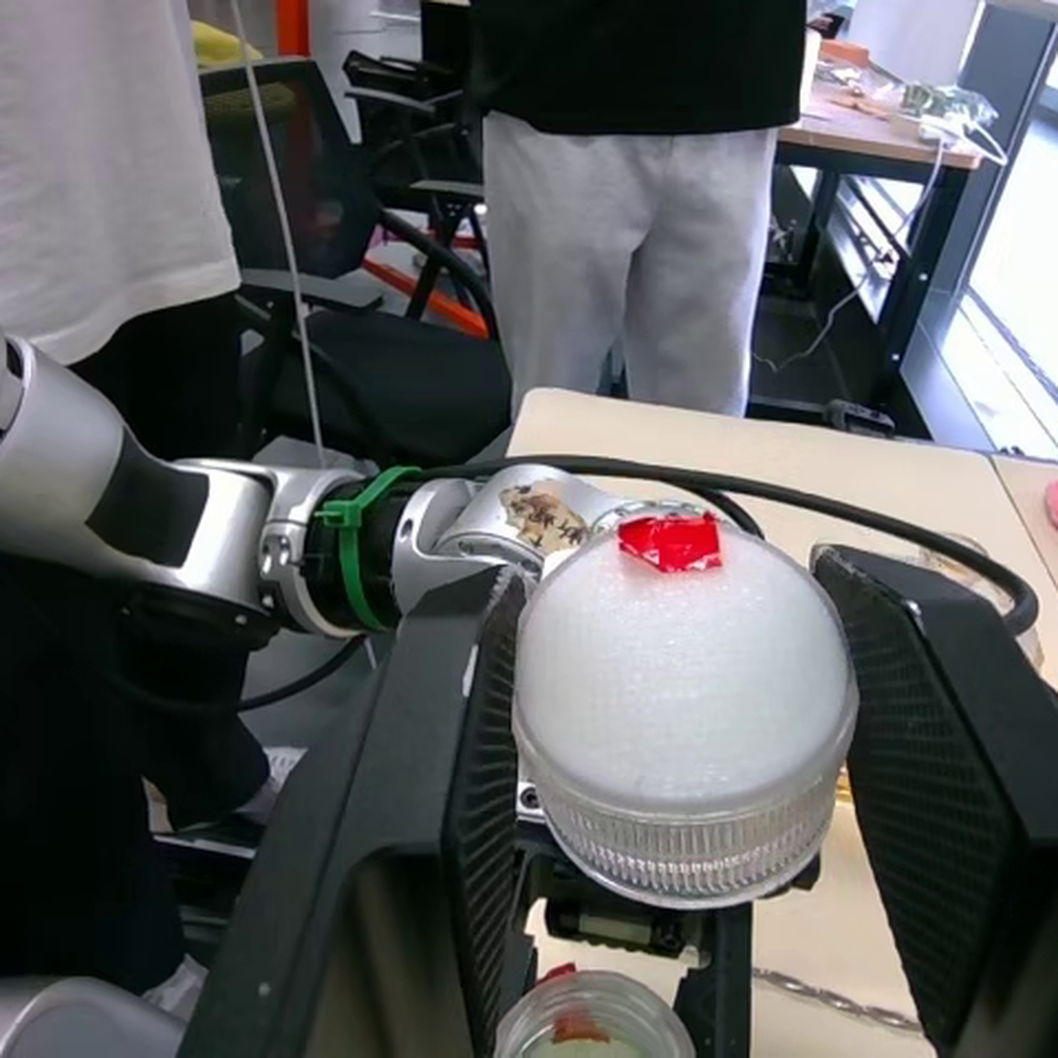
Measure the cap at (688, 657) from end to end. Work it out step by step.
True span ~ 4.1 cm
Endpoints: (666, 906), (701, 513)
Apparent span = sqrt((701 - 666)**2 + (906 - 513)**2) = 395 px
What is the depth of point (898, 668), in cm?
8.0
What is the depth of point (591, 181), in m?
0.990
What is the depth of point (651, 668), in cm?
8.4
